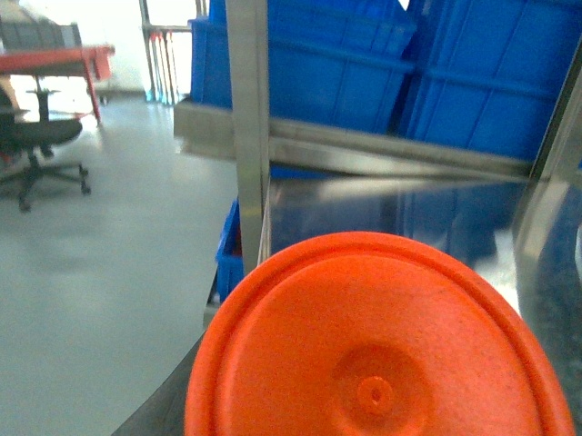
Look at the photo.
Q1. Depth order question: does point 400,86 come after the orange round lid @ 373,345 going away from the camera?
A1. Yes.

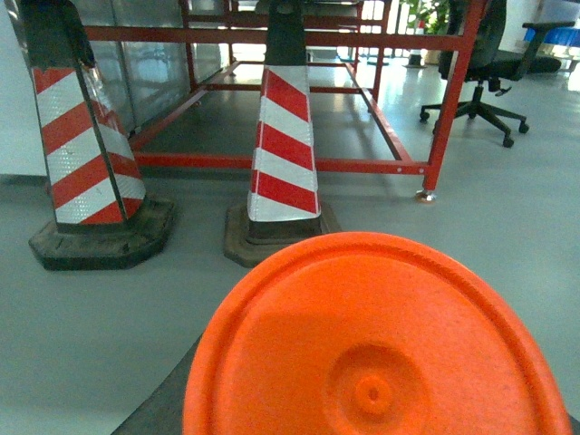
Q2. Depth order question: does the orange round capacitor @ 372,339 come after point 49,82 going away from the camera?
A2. No.

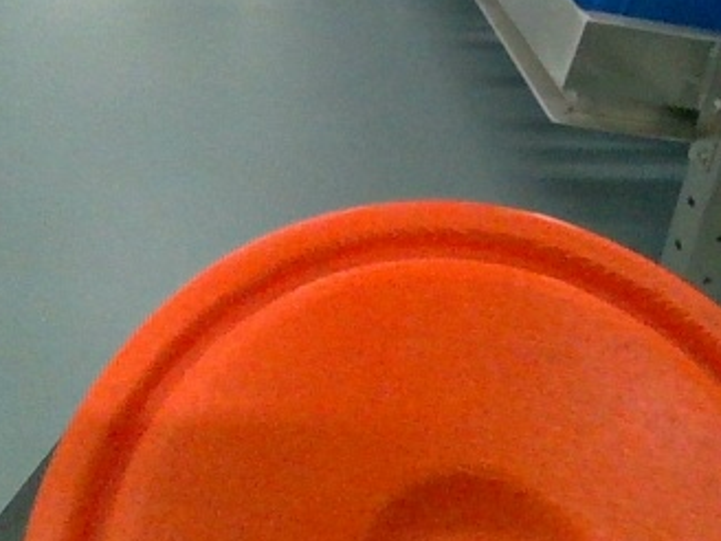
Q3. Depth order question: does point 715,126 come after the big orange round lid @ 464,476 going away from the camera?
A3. Yes.

